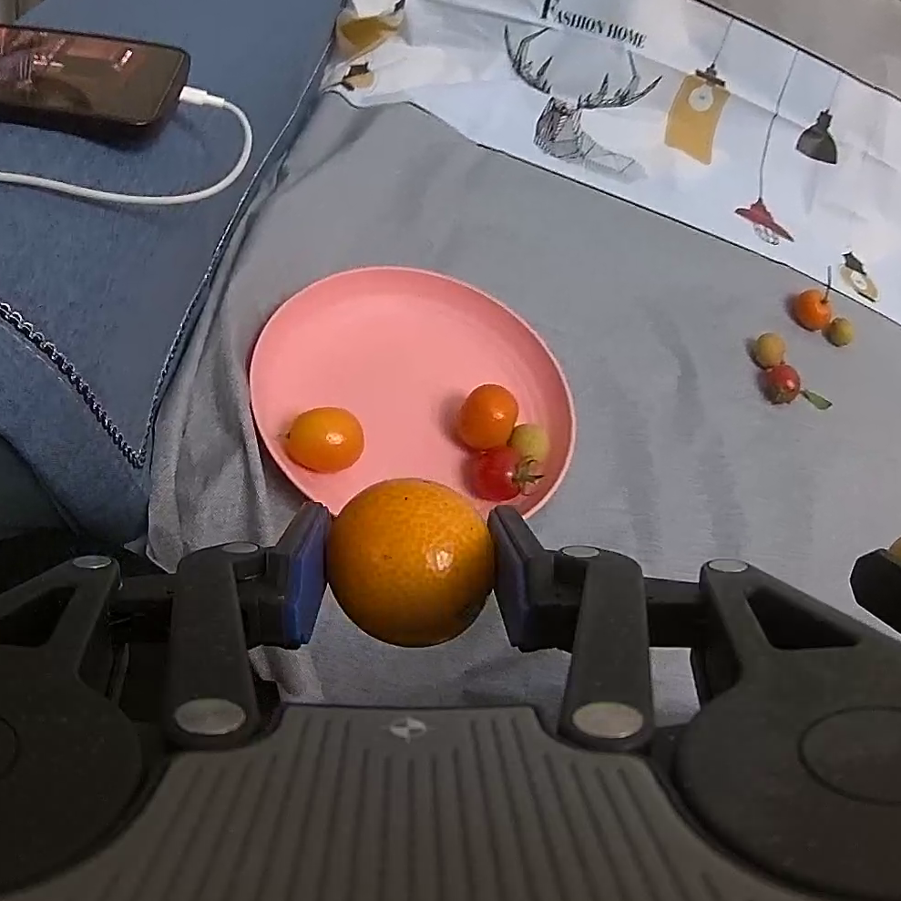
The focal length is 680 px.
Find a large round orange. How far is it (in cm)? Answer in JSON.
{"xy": [408, 554], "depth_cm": 12.4}
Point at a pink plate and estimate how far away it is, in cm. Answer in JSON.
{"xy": [387, 344], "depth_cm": 44.3}
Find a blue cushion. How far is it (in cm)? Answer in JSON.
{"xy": [48, 312], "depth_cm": 24.5}
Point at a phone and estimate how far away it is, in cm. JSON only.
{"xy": [94, 86], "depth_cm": 28.9}
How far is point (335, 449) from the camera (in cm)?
36.5
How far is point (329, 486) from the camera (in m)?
0.367
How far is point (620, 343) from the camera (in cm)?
51.3
